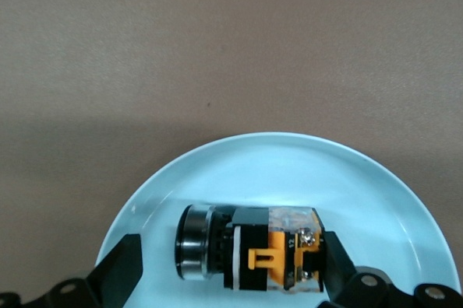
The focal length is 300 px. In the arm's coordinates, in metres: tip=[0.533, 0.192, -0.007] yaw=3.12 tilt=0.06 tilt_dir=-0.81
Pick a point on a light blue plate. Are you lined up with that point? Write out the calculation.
Light blue plate: pixel (374, 183)
Going straight down, the gripper lands at: (232, 238)
Gap right in the picture ≈ 0.074 m
Gap up in the picture ≈ 0.032 m
Picture right, in the arm's axes = (cos(yaw), sin(yaw)) = (cos(3.12), sin(3.12)) = (-1.000, 0.022)
Picture up, in the arm's axes = (-sin(yaw), cos(yaw)) = (-0.022, -1.000)
Move = gap right * picture right + gap up * picture up = 0.074 * (-1.000, 0.022) + 0.032 * (-0.022, -1.000) = (-0.075, -0.030) m
New position = tip + move = (0.533, 0.192) + (-0.075, -0.030) = (0.458, 0.162) m
Length of the move = sqrt((-0.075)^2 + (-0.030)^2) = 0.081 m
Lined up (within 0.02 m)? 0.081 >= 0.02, so no
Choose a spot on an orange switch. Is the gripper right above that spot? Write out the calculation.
Orange switch: pixel (254, 246)
Going straight down, the gripper lands at: (232, 238)
Gap right in the picture ≈ 0.014 m
Gap up in the picture ≈ 0.010 m, ignoring height (the point only appears below the landing spot because of the viewpoint)
Picture right, in the arm's axes = (cos(yaw), sin(yaw)) = (cos(3.12), sin(3.12)) = (-1.000, 0.022)
Picture up, in the arm's axes = (-sin(yaw), cos(yaw)) = (-0.022, -1.000)
Move = gap right * picture right + gap up * picture up = 0.014 * (-1.000, 0.022) + 0.010 * (-0.022, -1.000) = (-0.014, -0.010) m
New position = tip + move = (0.533, 0.192) + (-0.014, -0.010) = (0.519, 0.182) m
Length of the move = sqrt((-0.014)^2 + (-0.010)^2) = 0.017 m
Lined up (within 0.02 m)? 0.017 < 0.02, so yes
